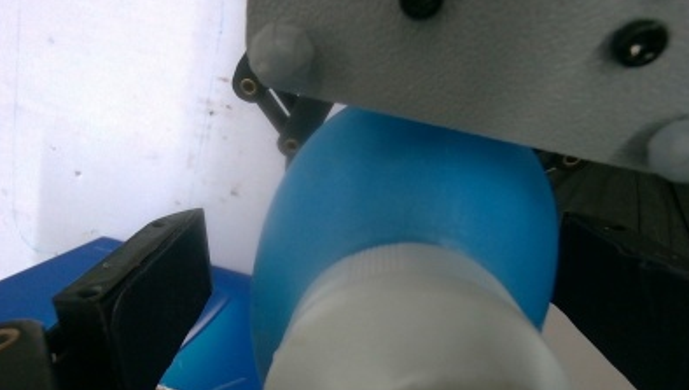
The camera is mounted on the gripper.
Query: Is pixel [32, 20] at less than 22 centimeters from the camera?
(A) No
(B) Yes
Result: (A)
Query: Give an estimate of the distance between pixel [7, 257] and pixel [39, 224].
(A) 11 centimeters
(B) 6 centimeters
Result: (B)
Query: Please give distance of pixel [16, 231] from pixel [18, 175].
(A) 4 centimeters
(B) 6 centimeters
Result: (B)
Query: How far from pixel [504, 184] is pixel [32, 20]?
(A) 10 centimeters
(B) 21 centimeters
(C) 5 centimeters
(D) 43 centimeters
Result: (D)
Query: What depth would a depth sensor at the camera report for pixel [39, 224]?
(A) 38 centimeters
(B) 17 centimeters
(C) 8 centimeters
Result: (A)
